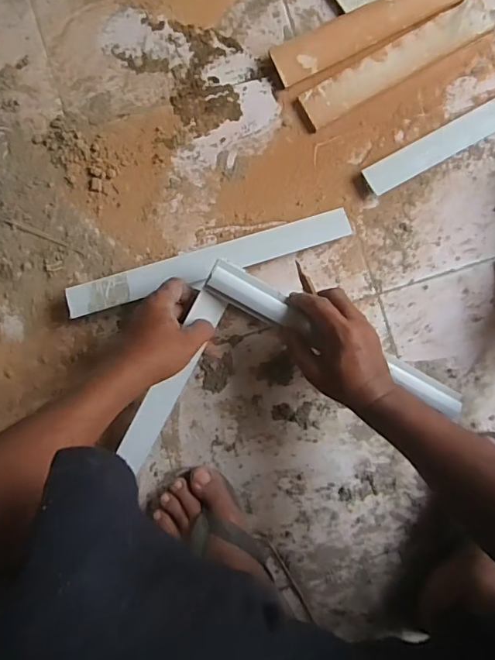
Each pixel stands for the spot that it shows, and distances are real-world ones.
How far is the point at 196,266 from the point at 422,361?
302 mm

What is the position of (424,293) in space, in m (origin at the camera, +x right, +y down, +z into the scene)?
(0.222, -0.047, 0.583)

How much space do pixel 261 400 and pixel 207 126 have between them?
345 millimetres

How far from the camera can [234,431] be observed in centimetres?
58.7

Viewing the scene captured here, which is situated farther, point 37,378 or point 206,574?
point 37,378

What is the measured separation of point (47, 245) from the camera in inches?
22.83

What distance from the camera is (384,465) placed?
588mm

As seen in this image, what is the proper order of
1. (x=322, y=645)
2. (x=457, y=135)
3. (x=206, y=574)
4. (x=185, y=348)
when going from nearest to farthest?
1. (x=206, y=574)
2. (x=322, y=645)
3. (x=185, y=348)
4. (x=457, y=135)

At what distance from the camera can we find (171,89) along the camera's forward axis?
1.878 ft

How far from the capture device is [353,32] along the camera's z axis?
0.555 m

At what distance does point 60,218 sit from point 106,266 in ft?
0.264

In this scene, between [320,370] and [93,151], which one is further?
[93,151]

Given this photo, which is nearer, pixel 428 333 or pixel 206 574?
pixel 206 574

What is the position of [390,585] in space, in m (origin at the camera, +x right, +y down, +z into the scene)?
(0.174, 0.307, 0.591)

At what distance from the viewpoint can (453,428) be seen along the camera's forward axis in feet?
1.348

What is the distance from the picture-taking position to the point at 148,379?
44.2 cm

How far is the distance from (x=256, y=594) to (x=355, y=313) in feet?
0.857

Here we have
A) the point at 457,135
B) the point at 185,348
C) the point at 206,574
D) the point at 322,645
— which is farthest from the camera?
the point at 457,135

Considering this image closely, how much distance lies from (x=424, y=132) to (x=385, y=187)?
0.092 metres

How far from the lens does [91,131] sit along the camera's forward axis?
1.883 ft

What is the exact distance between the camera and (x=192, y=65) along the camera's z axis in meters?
0.570

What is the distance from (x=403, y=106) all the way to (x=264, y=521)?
21.38 inches

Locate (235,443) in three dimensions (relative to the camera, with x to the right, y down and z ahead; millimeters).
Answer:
(-14, 136, 588)
